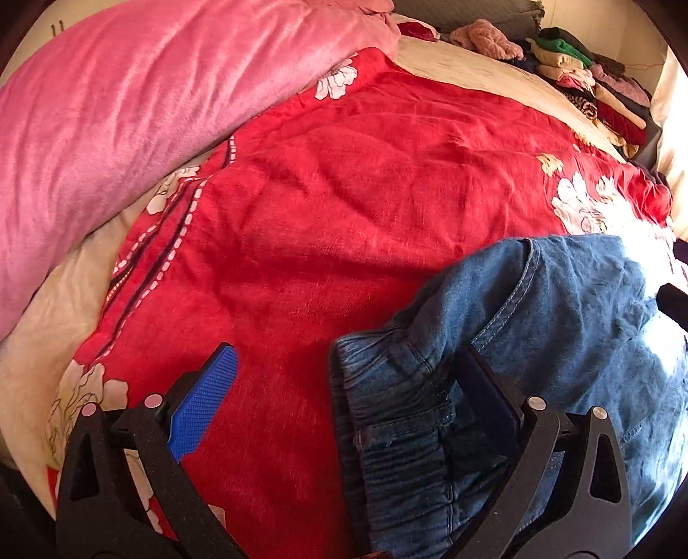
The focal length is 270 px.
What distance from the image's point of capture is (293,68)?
23.3 centimetres

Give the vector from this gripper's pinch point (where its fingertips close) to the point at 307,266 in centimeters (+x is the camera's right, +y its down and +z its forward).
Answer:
(-1.9, -3.9, 1.4)

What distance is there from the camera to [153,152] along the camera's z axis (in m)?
0.167

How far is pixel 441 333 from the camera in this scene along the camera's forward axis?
0.100 meters

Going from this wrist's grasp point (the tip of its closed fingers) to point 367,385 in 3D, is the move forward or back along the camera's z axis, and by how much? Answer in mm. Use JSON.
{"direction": "back", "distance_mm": 34}

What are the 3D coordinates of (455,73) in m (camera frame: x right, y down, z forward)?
(0.285, -0.510, 0.484)

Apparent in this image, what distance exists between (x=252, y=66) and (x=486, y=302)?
290mm

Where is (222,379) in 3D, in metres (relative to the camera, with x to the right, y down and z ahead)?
(-0.049, 0.043, 0.094)

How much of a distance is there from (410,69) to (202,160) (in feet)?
1.690

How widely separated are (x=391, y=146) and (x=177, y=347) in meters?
0.202

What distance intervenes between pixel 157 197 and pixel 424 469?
0.230 meters

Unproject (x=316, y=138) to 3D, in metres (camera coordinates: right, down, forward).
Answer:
(-0.021, -0.106, 0.188)

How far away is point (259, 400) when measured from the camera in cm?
10.6

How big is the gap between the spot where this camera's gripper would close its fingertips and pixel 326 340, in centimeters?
0.9

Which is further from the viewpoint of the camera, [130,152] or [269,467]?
[130,152]

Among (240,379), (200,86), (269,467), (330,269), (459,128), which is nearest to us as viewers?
(269,467)

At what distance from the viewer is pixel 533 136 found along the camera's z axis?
25.1 centimetres

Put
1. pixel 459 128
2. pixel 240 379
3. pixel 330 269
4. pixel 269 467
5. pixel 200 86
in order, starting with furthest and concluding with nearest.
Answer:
pixel 459 128, pixel 200 86, pixel 330 269, pixel 240 379, pixel 269 467

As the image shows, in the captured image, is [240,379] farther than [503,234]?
No

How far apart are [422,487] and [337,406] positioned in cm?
5.0

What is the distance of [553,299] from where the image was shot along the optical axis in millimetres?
107

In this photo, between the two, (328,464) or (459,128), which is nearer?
(328,464)

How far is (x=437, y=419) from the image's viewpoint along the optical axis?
89 millimetres

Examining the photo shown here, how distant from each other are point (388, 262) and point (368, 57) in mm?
370

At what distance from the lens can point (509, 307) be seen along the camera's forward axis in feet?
0.361

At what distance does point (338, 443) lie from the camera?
0.093 meters

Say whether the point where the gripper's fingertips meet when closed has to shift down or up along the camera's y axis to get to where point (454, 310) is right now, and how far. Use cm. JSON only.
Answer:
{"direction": "up", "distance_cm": 1.9}
